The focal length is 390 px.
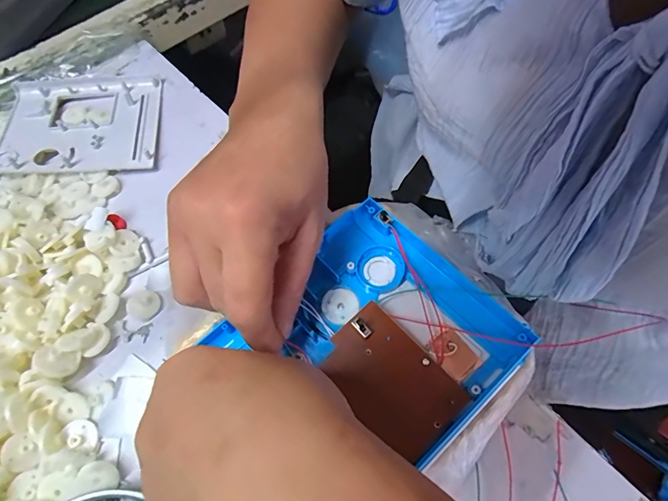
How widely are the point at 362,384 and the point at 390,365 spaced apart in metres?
0.02

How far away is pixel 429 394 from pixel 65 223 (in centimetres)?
30.5

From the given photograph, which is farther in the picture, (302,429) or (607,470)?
(607,470)

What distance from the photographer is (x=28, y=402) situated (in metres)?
0.24

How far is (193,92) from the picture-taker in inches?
15.39

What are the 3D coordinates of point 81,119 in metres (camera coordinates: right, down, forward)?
(-0.247, -0.128, 0.372)

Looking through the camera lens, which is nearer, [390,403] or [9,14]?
[390,403]

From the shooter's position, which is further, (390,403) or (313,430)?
(390,403)

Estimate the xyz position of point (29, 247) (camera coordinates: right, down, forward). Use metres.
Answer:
(-0.229, -0.002, 0.284)

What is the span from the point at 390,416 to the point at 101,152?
327 mm

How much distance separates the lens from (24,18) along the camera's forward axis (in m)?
0.44

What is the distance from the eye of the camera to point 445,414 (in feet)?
0.68

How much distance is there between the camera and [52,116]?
370 mm

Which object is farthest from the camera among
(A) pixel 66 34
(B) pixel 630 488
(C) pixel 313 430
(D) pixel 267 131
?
(A) pixel 66 34

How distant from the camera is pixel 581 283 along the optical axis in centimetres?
19.5

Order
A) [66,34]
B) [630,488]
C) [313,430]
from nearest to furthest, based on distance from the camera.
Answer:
[313,430] → [630,488] → [66,34]

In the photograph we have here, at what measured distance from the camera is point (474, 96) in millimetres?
209

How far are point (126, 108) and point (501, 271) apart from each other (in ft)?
1.19

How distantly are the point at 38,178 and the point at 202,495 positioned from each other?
0.34 m

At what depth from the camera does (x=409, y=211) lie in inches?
10.90

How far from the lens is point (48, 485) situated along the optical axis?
22.3 centimetres

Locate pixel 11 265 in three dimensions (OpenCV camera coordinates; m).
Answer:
(-0.238, 0.011, 0.279)

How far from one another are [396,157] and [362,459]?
0.32 metres
